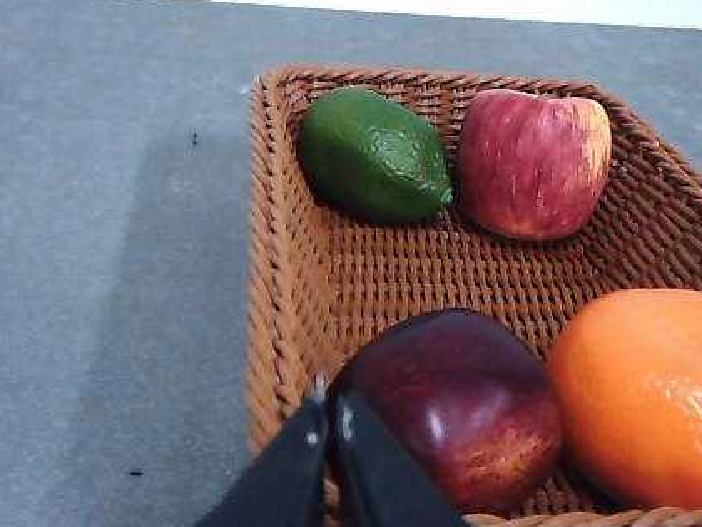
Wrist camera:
Query: If this photo were printed on thin paper, held up to a light and viewed from the back, on which side would the apple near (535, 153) be: right or left?
Result: Left.
Query: If this photo were flipped vertically, top to bottom, would the green fruit near (371, 156) be on the left or right side of the apple?
Result: Left.
